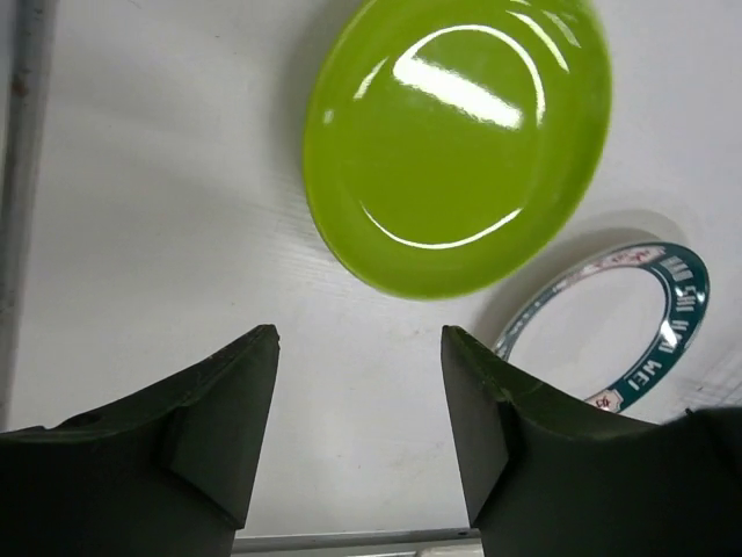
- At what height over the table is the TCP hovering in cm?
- 9.0 cm
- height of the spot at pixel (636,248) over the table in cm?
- 1.8 cm
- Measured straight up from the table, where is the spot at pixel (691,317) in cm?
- 1.7 cm
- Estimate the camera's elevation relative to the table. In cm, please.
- 20.3 cm
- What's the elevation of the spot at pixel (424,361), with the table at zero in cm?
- 0.0 cm
